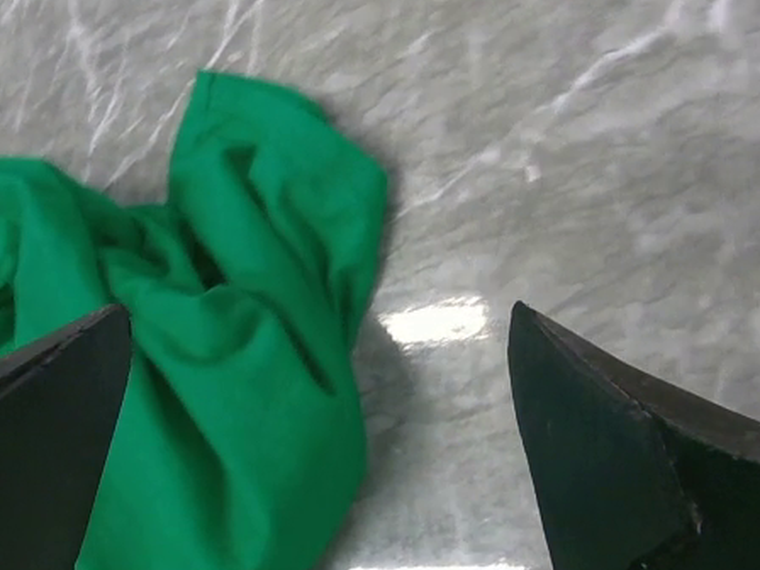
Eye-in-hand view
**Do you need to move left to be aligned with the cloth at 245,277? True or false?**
true

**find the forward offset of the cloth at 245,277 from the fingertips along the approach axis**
~0.083 m

